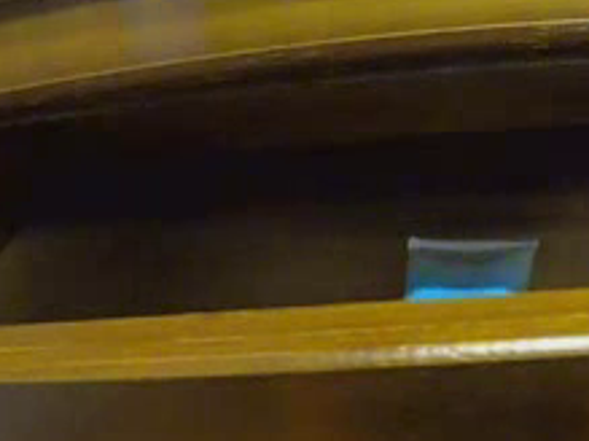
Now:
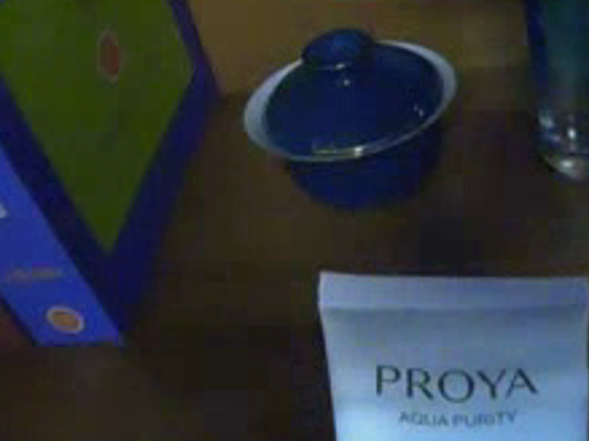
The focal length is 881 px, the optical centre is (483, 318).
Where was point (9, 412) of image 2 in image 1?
out of view
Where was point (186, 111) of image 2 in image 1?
out of view
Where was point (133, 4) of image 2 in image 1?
out of view
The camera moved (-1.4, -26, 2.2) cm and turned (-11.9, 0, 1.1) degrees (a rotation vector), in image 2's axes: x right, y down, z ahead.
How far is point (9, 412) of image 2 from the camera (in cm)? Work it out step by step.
In image 1: out of view, so can't triangulate
Estimated depth ≈ 27.4 cm
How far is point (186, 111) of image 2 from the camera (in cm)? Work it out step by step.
In image 1: out of view, so can't triangulate
Estimated depth ≈ 35.7 cm
